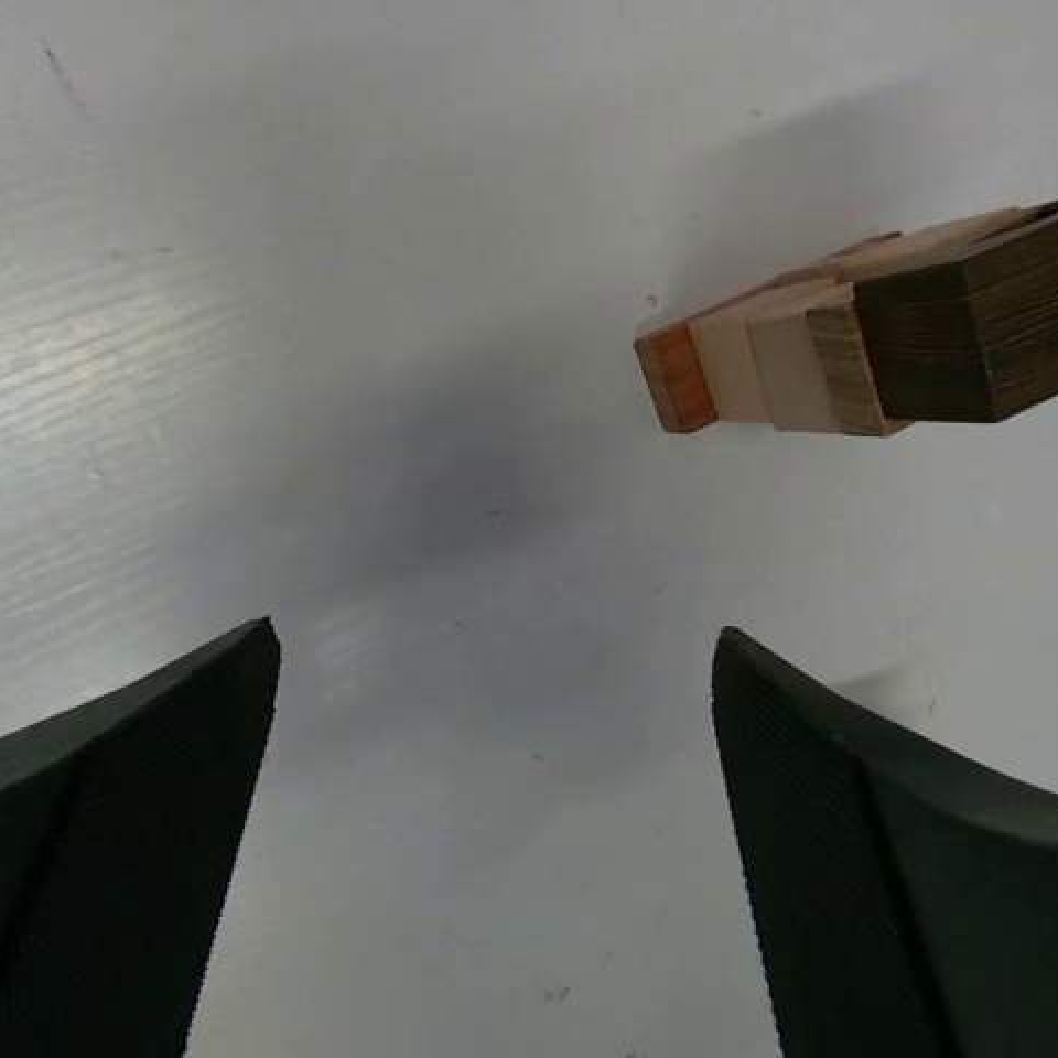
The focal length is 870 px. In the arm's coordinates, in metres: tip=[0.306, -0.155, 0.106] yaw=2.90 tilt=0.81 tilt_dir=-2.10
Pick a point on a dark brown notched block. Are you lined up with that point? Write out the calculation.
Dark brown notched block: at (1003, 320)
Where the gripper would land if lowered vertically: (405, 557)
Offset right in the picture: about 0.087 m
Offset up in the picture: about 0.055 m
Picture right, in the arm's axes = (cos(yaw), sin(yaw)) = (cos(2.90), sin(2.90)) = (-0.971, 0.239)
Picture up, in the arm's axes = (-sin(yaw), cos(yaw)) = (-0.239, -0.971)
Move = offset right * picture right + offset up * picture up = 0.087 * (-0.971, 0.239) + 0.055 * (-0.239, -0.971) = (-0.098, -0.033) m
Target = tip + move = (0.306, -0.155) + (-0.098, -0.033) = (0.208, -0.188) m
Length of the move = sqrt((-0.098)^2 + (-0.033)^2) = 0.103 m
Lined up (within 0.02 m)? 0.103 >= 0.02, so no
